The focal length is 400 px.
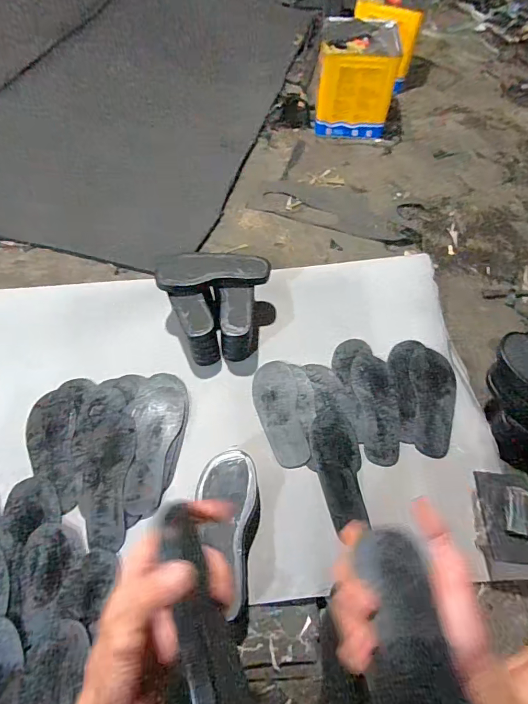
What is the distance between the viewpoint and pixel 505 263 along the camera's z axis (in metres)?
1.07

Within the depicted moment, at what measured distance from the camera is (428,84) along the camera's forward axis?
1460 millimetres

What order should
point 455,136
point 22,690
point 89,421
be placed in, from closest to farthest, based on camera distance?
point 22,690 → point 89,421 → point 455,136

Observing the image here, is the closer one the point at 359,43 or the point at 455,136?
the point at 359,43

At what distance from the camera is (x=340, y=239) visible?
1129 mm

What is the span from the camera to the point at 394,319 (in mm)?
981

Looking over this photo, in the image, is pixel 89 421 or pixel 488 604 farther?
pixel 89 421

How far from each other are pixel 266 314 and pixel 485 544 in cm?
64.2

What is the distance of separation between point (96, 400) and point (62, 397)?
0.08 m

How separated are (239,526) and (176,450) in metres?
0.21

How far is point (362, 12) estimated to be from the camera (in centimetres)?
131.6

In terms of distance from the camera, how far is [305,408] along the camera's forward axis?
822mm

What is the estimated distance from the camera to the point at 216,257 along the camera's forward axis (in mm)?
893

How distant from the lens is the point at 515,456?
0.77 meters

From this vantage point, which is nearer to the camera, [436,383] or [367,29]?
[436,383]

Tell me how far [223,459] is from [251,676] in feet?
1.01

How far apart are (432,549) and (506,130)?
1.50 meters

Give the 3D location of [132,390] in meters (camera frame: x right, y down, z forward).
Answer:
(-0.280, 0.083, 0.850)

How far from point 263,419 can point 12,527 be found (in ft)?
1.60

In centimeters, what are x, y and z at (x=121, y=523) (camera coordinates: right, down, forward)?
(-25.2, 30.2, 70.8)

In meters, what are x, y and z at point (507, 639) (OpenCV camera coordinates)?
(0.386, 0.455, 0.636)

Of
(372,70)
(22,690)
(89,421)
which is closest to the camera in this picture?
(22,690)

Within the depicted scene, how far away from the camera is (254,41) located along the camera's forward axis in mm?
2065
